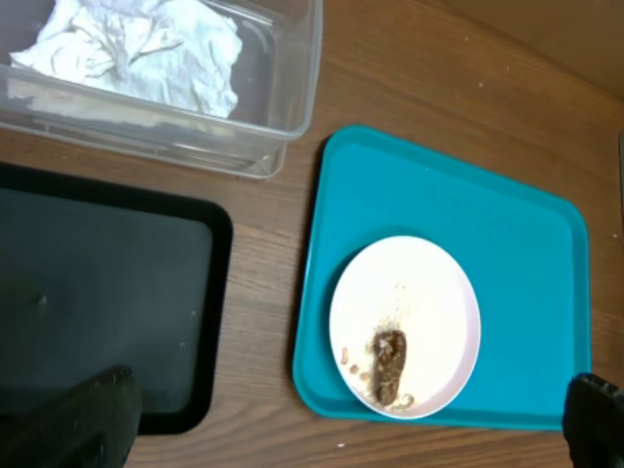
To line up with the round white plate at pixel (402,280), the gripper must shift right.
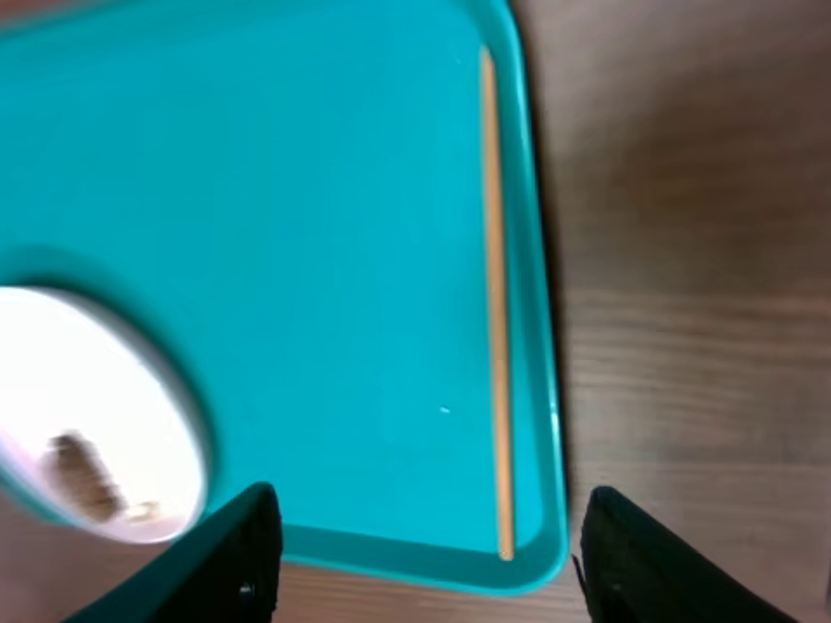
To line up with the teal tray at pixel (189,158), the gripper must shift left.
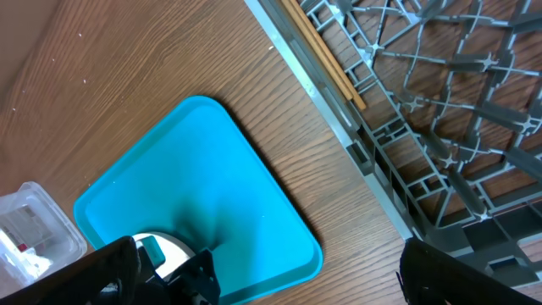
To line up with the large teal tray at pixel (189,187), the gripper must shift left.
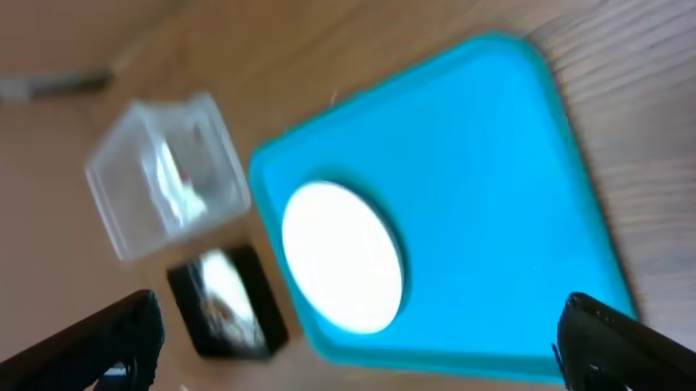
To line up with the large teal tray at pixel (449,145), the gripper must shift right.
